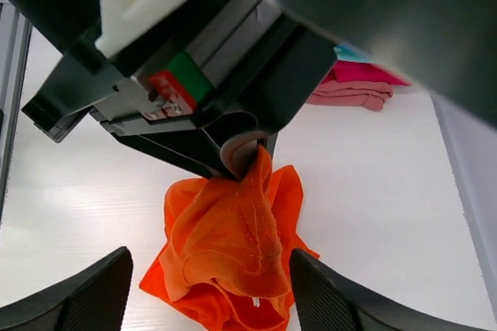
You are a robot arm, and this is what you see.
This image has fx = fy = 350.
I need to move sideways to line up with the hanging orange t-shirt @ x=228, y=252, and the move is 0.008 m to the right.
From the lens, the hanging orange t-shirt @ x=228, y=252 is about 0.150 m away.
